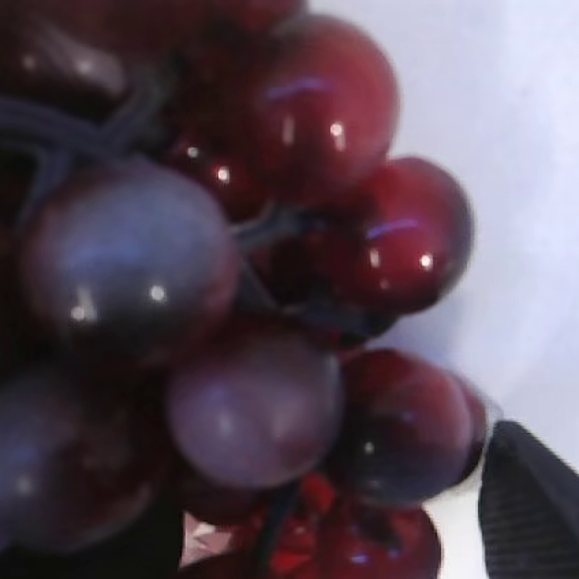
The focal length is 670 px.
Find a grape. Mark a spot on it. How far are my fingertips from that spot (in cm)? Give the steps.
Where the fingertips would meet: pixel (326, 442), depth ≈ 12.1 cm
Grape: pixel (253, 403), depth ≈ 6.0 cm
Ahead = object depth − fingertip depth = 6.0 − 12.1 = -6.1 cm
Right of the fingertips ≈ -0.6 cm
Down from the fingertips ≈ -1.6 cm
Straight-line distance = √(ahead² + right² + down²) = √((-6.1)² + (-0.6)² + (-1.6)²) = 6.3 cm
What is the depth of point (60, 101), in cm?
7.0
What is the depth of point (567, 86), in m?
0.090
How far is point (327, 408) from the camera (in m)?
0.064
